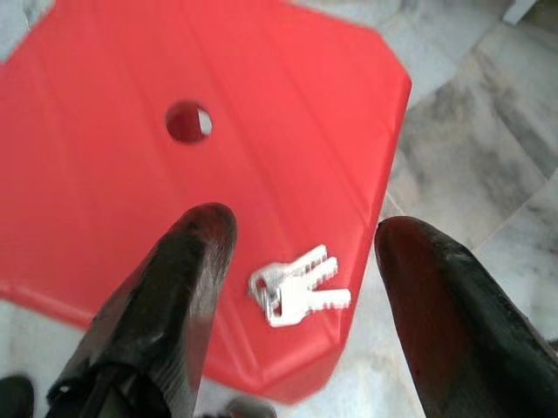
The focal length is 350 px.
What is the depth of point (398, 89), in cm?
26.3
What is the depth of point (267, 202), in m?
0.22
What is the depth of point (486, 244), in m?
0.68
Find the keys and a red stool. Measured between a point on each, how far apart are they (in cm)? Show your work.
Keys: at (296, 286), depth: about 18.9 cm
Red stool: at (132, 199), depth: about 21.0 cm
Difference across the image: about 10.9 cm
Depth difference = 21.0 - 18.9 = 2.1 cm
Distance = sqrt(difference across the image^2 + depth difference^2) = sqrt(10.9^2 + 2.1^2) = 11.1 cm
